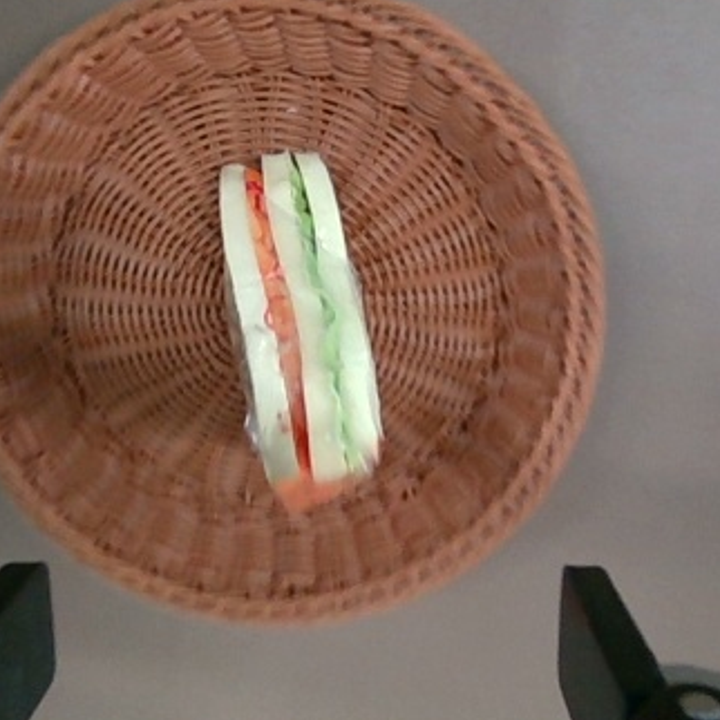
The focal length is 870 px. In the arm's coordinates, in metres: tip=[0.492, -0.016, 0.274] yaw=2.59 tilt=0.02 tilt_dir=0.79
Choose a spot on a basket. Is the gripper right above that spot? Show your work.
Basket: at (103, 334)
Going straight down, the gripper lands at: (345, 347)
Gap right in the picture ~ -0.121 m
Gap up in the picture ~ -0.012 m
Picture right, in the arm's axes = (cos(yaw), sin(yaw)) = (cos(2.59), sin(2.59)) = (-0.852, 0.524)
Picture up, in the arm's axes = (-sin(yaw), cos(yaw)) = (-0.524, -0.852)
Move = gap right * picture right + gap up * picture up = -0.121 * (-0.852, 0.524) + (-0.012) * (-0.524, -0.852) = (0.109, -0.053) m
Goal = tip + move = (0.492, -0.016) + (0.109, -0.053) = (0.601, -0.069) m
Length of the move = sqrt(0.109**2 + (-0.053)**2) = 0.121 m
Lined up (within 0.02 m)? 0.121 >= 0.02, so no
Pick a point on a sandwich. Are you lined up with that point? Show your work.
Sandwich: at (298, 325)
Going straight down, the gripper lands at: (345, 347)
Gap right in the picture ~ -0.019 m
Gap up in the picture ~ 0.010 m
Picture right, in the arm's axes = (cos(yaw), sin(yaw)) = (cos(2.59), sin(2.59)) = (-0.852, 0.524)
Picture up, in the arm's axes = (-sin(yaw), cos(yaw)) = (-0.524, -0.852)
Move = gap right * picture right + gap up * picture up = -0.019 * (-0.852, 0.524) + 0.010 * (-0.524, -0.852) = (0.011, -0.018) m
Goal = tip + move = (0.492, -0.016) + (0.011, -0.018) = (0.503, -0.034) m
Length of the move = sqrt(0.011**2 + (-0.018)**2) = 0.021 m
Lined up (within 0.02 m)? 0.021 >= 0.02, so no
